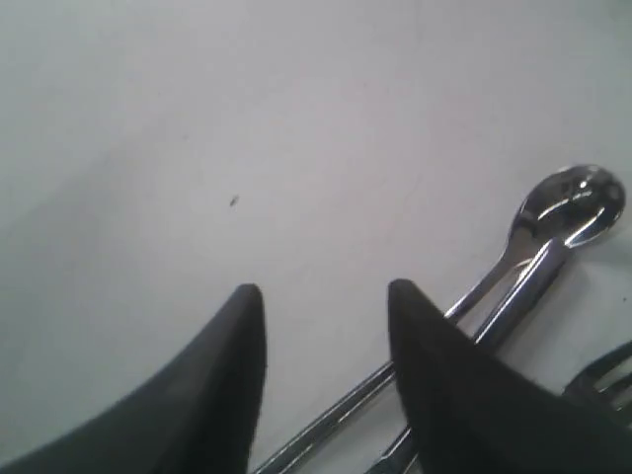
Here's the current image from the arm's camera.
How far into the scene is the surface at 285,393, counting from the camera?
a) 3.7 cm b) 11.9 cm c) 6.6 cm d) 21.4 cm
d) 21.4 cm
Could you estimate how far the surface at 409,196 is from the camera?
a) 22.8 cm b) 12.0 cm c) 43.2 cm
a) 22.8 cm
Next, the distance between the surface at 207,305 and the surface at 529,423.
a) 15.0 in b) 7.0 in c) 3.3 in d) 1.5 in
b) 7.0 in
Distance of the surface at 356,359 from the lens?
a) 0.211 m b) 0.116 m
a) 0.211 m
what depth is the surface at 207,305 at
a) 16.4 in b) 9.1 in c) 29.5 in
b) 9.1 in
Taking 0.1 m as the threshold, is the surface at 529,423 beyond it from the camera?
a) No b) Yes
a) No
